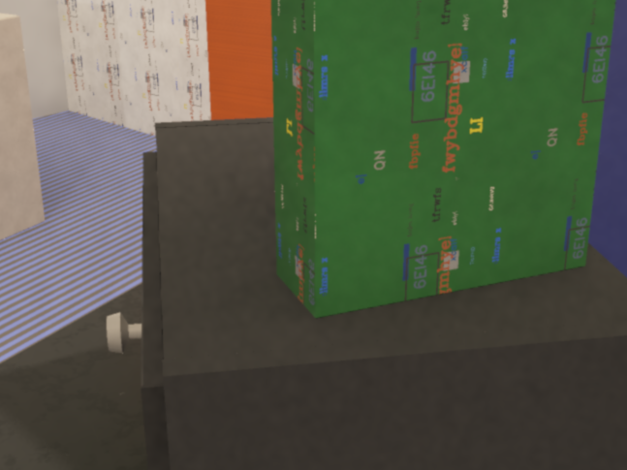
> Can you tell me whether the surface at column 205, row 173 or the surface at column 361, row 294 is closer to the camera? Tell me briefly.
The surface at column 361, row 294 is closer.
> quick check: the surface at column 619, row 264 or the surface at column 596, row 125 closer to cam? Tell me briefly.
The surface at column 596, row 125 is closest.
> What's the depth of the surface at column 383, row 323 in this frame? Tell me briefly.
The depth is 48.2 cm.
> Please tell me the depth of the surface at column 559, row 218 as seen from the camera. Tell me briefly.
Estimated at 52.3 cm.
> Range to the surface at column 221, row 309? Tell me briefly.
Somewhere near 49.7 cm.
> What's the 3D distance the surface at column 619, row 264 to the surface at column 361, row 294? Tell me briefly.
Somewhere around 186.1 cm.
